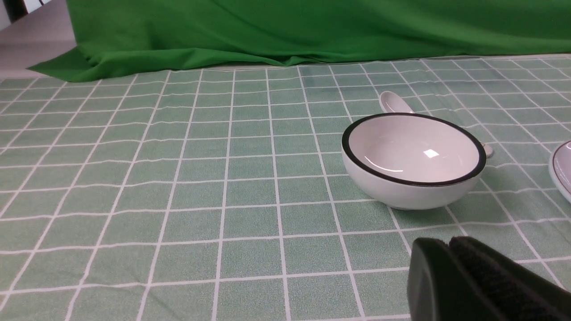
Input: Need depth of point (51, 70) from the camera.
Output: Roughly 599 mm
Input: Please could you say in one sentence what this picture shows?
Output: The picture shows a dark-rimmed white bowl on a green and white checked tablecloth, with part of another white dish at the right edge and part of a dark gripper at the bottom right.
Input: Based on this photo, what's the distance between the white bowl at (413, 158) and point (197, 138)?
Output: Roughly 231 mm
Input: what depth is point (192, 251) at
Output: Roughly 311 mm
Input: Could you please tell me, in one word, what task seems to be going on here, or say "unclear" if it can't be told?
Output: Unclear
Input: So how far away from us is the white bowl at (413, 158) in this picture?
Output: Roughly 363 mm
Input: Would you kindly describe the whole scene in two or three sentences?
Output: A white bowl with a dark rim sits on a table covered with a green and white checked cloth, with a small pale rounded object partly hidden behind it. Another white dish is cut off by the right edge, and a dark gripper part shows at the bottom right. A plain green cloth hangs along the back.
